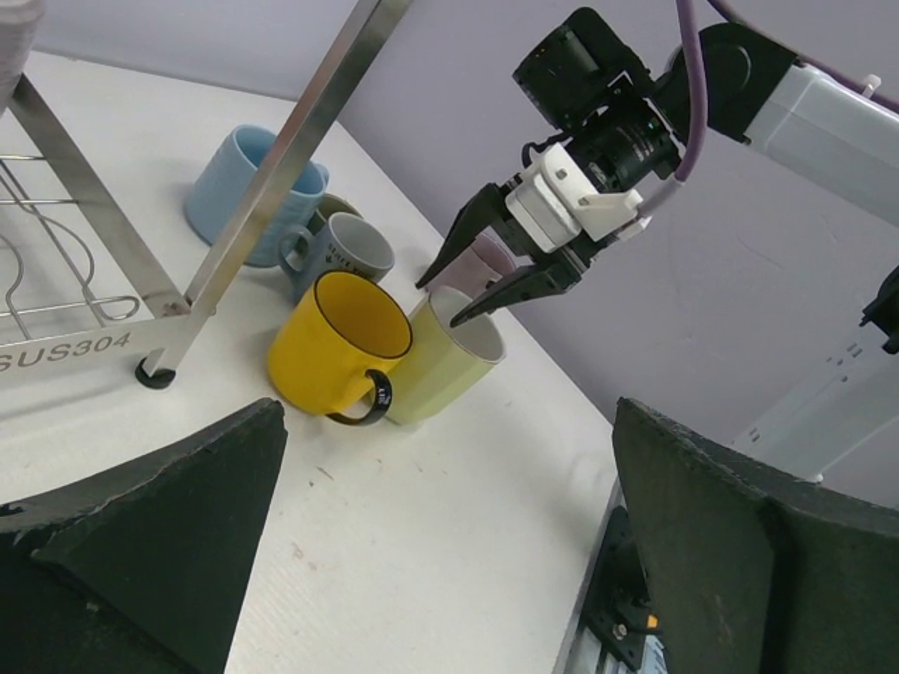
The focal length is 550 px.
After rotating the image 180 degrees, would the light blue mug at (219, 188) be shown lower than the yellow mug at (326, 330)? Yes
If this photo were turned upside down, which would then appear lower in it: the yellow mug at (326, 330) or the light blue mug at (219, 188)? The light blue mug
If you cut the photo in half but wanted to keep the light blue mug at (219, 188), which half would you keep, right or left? Left
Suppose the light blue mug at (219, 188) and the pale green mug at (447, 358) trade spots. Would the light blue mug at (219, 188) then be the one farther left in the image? No
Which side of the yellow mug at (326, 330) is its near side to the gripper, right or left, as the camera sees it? Right
